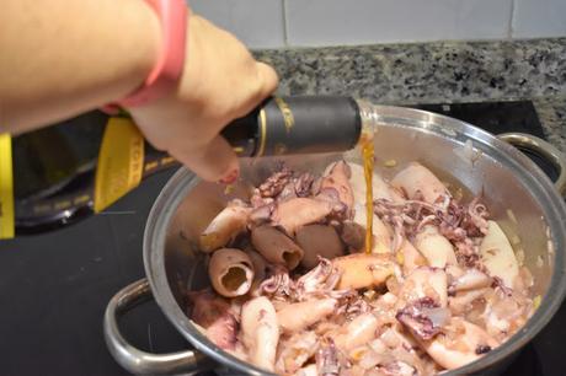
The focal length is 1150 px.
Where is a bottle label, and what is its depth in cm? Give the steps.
Location: (118, 162)
Endpoints: (101, 210), (128, 119)
Apparent size = √((128 − 101)² + (210 − 119)²) = 95 px
Actual size ≈ 6.0 cm
Depth = focal length × actual size ÷ apparent size = 1150 × 6.0 ÷ 95 = 72.6 cm
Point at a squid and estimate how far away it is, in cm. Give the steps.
Location: (459, 344)
Endpoints: (427, 352), (491, 337)
Apparent size = √((491 − 427)² + (352 − 337)²) = 66 px
Actual size ≈ 4.8 cm
Depth = focal length × actual size ÷ apparent size = 1150 × 4.8 ÷ 66 = 83.6 cm
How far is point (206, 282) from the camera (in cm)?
94.5
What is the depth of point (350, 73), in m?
1.109
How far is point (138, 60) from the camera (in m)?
0.635
